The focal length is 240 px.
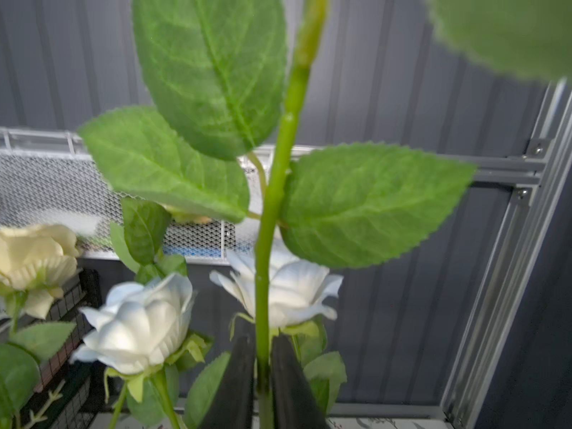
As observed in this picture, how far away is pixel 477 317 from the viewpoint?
47.3 centimetres

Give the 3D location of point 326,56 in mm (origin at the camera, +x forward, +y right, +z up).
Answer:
(324, 53, 197)

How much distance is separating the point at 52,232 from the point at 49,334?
3.27 inches

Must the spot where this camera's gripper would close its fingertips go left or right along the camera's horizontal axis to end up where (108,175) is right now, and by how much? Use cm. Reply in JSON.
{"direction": "left", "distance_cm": 4.9}

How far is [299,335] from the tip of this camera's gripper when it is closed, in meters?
0.07

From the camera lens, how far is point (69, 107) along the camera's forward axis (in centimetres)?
31.3

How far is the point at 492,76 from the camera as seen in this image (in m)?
0.35

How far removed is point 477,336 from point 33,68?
818 mm

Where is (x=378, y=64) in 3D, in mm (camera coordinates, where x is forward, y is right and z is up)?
(333, 123, 189)

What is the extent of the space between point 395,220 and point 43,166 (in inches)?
14.87

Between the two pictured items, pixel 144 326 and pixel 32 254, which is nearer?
pixel 144 326

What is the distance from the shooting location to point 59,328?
0.646ft

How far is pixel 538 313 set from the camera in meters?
0.40

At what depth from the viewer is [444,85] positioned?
1.148 feet

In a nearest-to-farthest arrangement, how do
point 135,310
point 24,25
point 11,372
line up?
point 135,310, point 11,372, point 24,25

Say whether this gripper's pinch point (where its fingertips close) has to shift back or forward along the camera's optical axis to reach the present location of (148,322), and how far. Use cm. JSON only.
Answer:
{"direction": "forward", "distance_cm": 4.1}

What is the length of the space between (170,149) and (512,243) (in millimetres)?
533

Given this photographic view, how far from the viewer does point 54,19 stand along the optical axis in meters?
0.28

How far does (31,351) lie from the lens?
0.19 m

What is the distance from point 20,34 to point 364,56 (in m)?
0.46

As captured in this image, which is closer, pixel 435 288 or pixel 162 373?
pixel 162 373

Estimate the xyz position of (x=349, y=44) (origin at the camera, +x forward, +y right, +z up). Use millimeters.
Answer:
(322, 82, 210)

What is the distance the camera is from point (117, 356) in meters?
0.13

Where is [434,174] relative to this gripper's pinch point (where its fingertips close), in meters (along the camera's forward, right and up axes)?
(-0.035, 0.039, 0.058)

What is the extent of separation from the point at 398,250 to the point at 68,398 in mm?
547

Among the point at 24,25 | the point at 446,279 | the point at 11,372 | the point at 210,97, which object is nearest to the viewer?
the point at 210,97

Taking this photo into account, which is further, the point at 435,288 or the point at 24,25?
the point at 435,288
